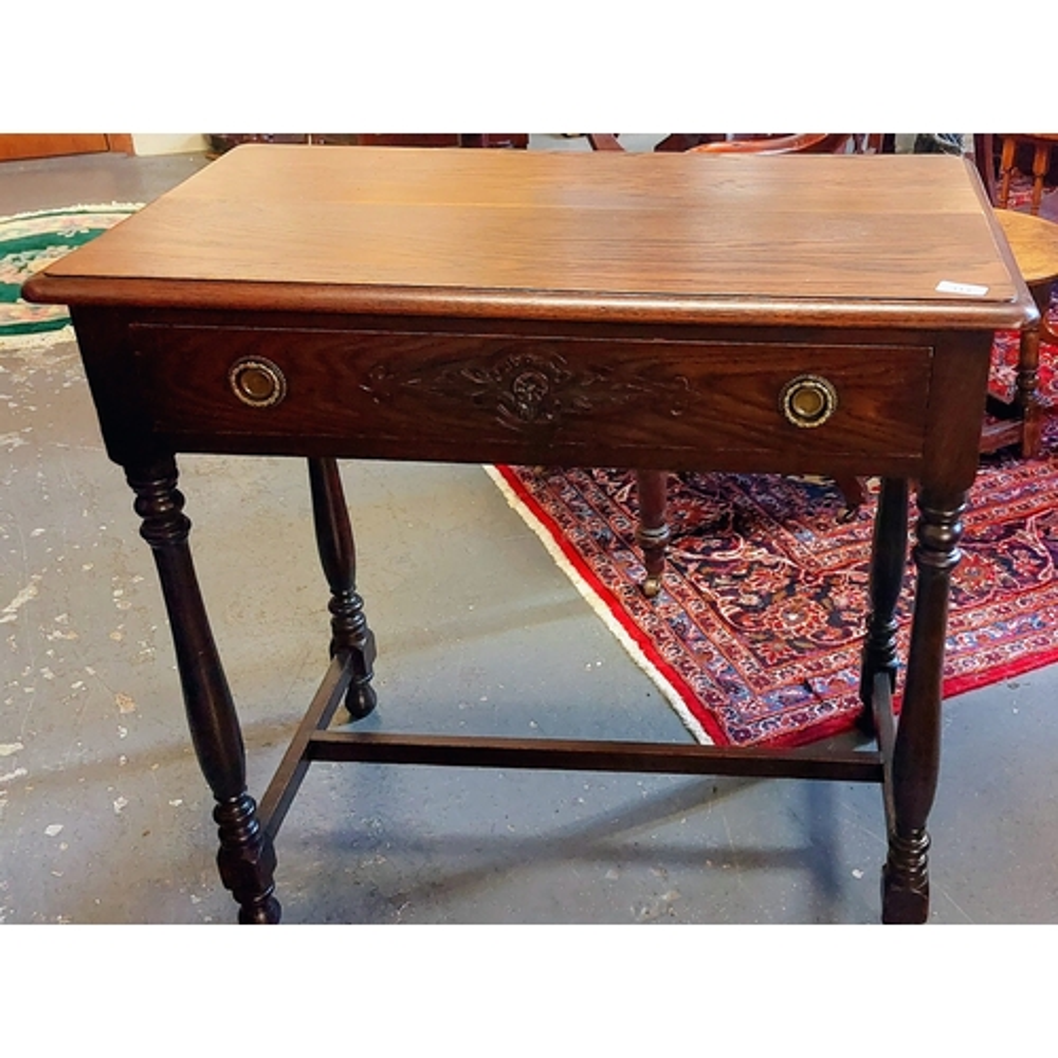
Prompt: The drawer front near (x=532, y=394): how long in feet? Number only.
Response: 2.3

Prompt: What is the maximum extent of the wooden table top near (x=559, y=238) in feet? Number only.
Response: 2.9

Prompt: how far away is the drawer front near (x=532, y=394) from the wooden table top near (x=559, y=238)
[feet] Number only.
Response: 0.5

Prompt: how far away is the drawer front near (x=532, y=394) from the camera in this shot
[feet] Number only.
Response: 5.1

